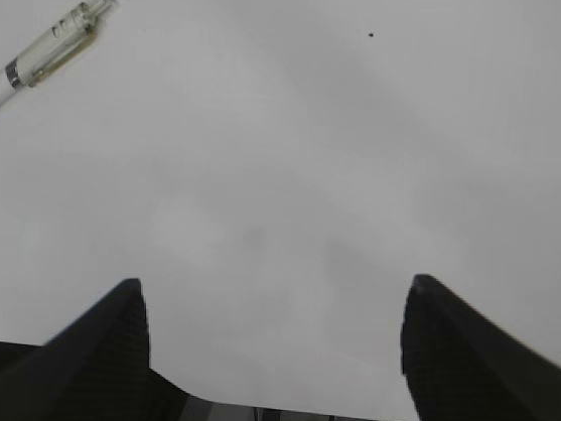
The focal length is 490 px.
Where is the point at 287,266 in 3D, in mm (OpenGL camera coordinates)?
(4, -30, -267)

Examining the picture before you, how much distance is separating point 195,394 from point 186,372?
1.5 cm

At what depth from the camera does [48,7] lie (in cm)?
23.6

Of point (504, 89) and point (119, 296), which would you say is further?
point (504, 89)

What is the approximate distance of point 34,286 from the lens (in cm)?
28.0

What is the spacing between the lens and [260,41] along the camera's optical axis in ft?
0.770

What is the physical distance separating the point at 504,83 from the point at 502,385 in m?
0.194

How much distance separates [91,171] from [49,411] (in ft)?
0.673

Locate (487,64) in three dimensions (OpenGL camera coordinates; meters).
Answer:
(0.097, 0.068, -0.231)

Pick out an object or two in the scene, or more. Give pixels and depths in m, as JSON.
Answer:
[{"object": "cream pen", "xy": [23, 62], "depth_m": 0.235}]

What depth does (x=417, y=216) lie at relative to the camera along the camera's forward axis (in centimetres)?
25.4

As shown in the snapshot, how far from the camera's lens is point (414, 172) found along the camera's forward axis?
0.815 feet

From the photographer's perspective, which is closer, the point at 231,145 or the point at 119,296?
the point at 119,296

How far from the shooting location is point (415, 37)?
23.0 centimetres

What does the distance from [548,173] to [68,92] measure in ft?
0.791

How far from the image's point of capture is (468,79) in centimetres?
23.4

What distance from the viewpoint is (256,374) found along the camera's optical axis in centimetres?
28.7

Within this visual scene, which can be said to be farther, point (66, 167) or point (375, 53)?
point (66, 167)
